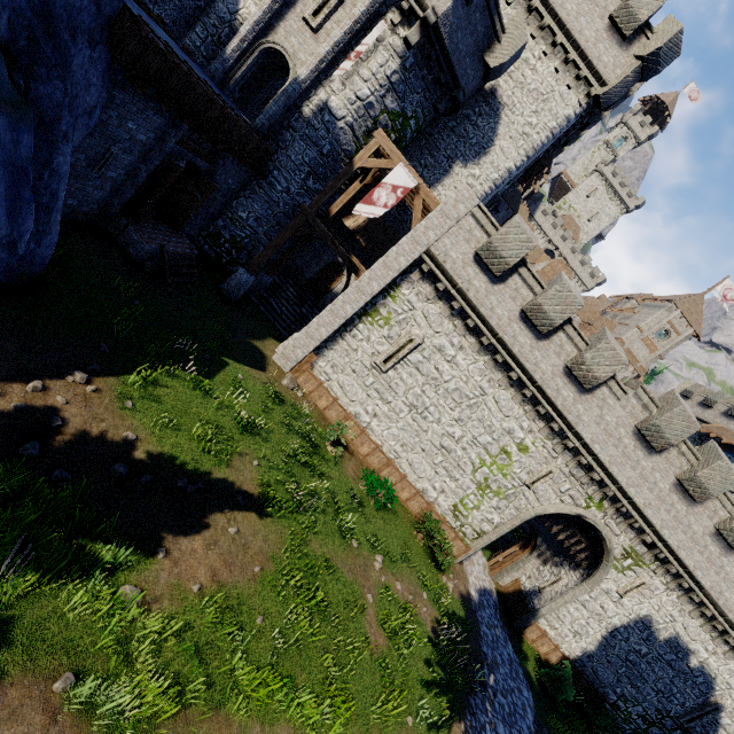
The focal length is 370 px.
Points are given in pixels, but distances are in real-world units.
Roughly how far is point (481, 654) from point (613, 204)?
277 feet

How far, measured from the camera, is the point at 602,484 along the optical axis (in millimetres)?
16812

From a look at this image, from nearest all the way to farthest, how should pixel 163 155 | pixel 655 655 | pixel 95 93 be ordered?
pixel 95 93
pixel 163 155
pixel 655 655

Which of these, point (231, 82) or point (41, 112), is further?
point (231, 82)

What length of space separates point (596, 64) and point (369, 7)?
1153cm

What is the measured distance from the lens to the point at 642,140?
71.1 metres

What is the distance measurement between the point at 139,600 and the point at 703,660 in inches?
1032

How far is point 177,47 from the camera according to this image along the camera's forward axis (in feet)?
42.1

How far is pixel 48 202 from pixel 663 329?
66461 millimetres

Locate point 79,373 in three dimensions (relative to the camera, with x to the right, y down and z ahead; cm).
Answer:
(-628, 14, 802)

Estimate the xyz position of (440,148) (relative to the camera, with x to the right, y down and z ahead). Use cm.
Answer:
(400, -1180, 1983)

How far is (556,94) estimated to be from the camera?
18719 mm

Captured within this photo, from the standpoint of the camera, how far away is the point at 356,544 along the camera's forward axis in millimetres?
12539

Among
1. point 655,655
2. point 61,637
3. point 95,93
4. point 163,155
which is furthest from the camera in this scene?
point 655,655

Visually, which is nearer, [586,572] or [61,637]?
[61,637]

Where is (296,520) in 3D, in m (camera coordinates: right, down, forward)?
(-2.08, 4.52, 10.84)

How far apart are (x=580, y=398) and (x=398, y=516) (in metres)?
9.47

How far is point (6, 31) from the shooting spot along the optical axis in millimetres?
6031

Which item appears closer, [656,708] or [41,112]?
[41,112]

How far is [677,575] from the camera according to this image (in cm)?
1742

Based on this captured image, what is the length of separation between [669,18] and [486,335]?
700 inches

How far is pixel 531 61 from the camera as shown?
18516mm

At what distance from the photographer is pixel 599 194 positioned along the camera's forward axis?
7219cm
